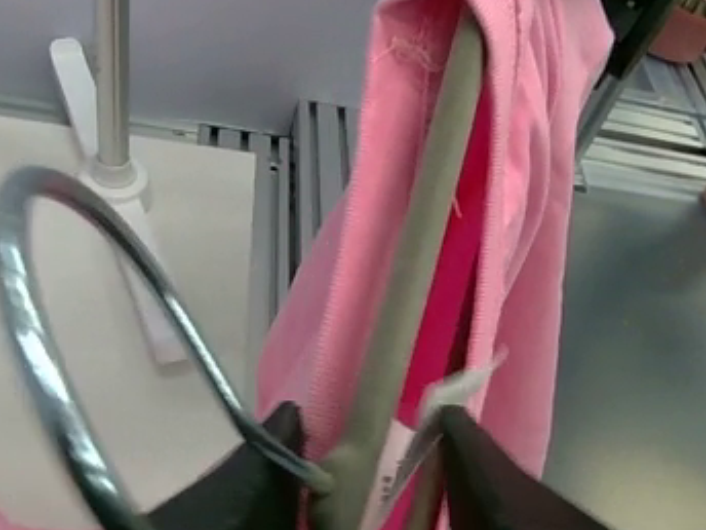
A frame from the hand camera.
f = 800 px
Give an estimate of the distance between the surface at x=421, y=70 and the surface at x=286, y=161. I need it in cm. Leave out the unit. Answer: 63.5
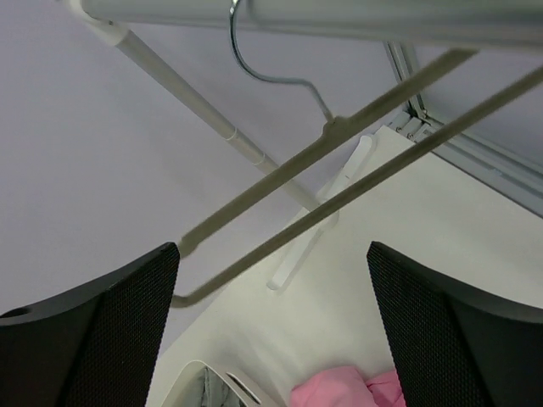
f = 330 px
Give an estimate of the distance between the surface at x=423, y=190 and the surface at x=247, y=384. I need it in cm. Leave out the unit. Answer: 45.6
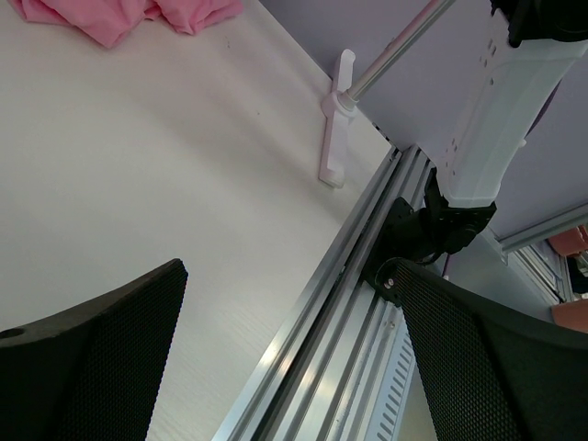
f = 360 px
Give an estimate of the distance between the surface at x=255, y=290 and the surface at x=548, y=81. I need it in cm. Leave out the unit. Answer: 30.6
